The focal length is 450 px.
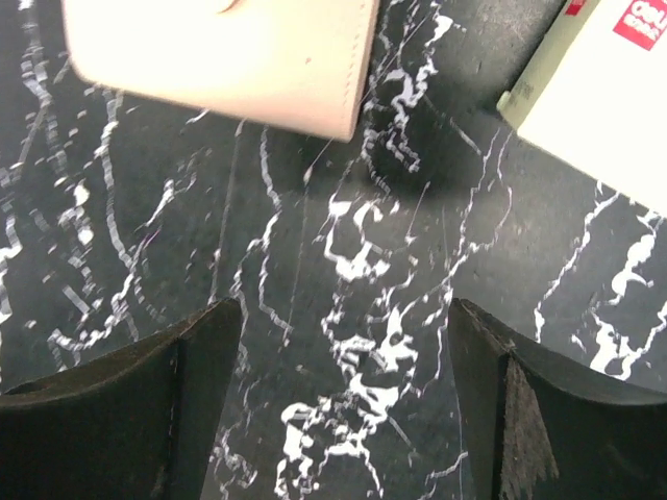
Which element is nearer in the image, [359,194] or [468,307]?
[468,307]

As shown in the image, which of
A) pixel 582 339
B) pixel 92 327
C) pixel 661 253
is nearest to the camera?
pixel 661 253

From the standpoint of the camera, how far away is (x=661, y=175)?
5.15 inches

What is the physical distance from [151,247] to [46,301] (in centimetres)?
8.4

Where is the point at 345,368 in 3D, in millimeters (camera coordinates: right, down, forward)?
(7, 63, 241)

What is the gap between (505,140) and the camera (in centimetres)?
16.9

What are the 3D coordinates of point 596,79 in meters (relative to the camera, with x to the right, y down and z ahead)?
(0.075, -0.049, 0.123)

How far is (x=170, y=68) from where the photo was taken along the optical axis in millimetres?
162

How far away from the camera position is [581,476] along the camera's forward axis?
6.0cm

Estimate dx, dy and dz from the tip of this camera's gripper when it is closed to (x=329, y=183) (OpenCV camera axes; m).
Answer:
(-0.004, -0.047, 0.043)

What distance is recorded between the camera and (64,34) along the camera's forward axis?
186 mm

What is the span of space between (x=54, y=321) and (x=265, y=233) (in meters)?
0.15

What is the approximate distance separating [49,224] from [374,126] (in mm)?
171

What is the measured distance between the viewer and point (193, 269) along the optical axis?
0.753ft

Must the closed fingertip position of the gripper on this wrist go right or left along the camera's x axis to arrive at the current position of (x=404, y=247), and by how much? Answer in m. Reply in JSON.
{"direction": "right", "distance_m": 0.029}

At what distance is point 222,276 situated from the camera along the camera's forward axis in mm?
228

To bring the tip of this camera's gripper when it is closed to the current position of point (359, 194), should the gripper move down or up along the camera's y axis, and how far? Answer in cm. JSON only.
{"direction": "up", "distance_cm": 4.3}

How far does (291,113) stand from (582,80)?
0.307 feet

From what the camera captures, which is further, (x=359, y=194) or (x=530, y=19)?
(x=359, y=194)

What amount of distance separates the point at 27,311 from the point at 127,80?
6.71 inches

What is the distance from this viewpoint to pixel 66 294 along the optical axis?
0.839ft

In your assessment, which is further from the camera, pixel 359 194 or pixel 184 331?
pixel 359 194

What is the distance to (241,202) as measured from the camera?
0.21 metres

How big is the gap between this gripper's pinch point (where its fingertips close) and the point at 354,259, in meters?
0.06

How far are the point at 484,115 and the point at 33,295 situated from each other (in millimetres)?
253

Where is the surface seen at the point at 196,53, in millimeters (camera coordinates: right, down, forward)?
(-47, -67, 158)

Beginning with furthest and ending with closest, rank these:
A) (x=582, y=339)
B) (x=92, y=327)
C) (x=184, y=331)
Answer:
(x=92, y=327)
(x=582, y=339)
(x=184, y=331)
